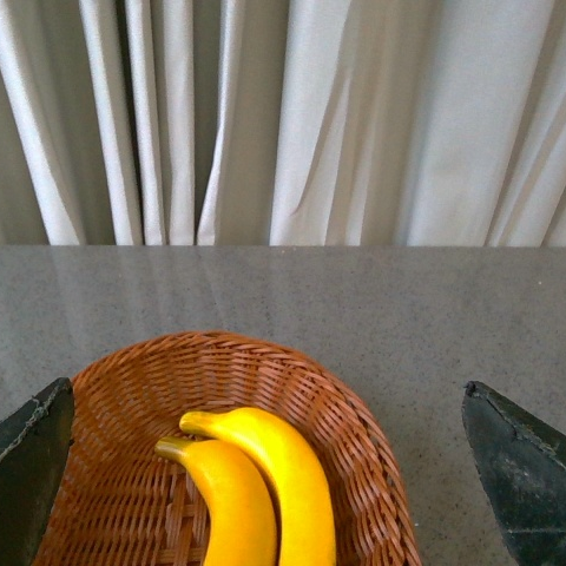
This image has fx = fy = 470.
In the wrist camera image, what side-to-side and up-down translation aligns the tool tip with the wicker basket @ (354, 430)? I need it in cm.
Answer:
7.3cm to the right, then 16.7cm down.
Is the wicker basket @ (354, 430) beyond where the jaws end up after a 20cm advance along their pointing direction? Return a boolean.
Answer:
False
